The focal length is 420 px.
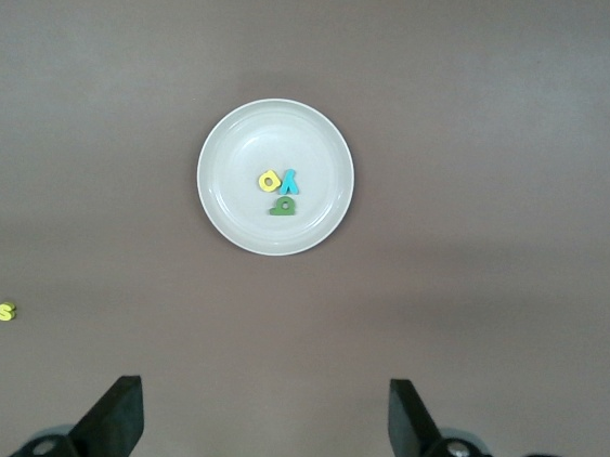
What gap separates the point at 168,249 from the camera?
22.47 inches

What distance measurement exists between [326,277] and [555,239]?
1.051ft

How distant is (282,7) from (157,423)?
61.1 cm

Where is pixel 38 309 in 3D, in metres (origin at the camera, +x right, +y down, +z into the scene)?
(-0.379, 0.115, 0.583)

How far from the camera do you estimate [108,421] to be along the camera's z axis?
4.73 inches

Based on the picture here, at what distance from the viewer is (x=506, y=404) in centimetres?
63.0

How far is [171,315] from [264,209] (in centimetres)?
20.5

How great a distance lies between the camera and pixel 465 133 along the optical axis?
550mm

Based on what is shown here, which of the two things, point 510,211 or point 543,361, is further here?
point 543,361

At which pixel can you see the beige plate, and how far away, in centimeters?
(275, 136), 53.8 centimeters

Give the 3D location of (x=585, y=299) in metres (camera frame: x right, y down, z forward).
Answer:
(0.401, 0.102, 0.599)

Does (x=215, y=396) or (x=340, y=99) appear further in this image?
(x=215, y=396)

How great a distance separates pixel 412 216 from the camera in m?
0.57

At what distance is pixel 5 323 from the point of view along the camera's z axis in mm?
586

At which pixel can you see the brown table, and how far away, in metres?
(490, 300), 0.596 metres

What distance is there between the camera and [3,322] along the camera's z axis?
58.6 cm

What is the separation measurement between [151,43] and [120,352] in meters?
0.42

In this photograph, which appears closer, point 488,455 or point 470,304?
point 488,455

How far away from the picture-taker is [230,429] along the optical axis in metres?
0.63
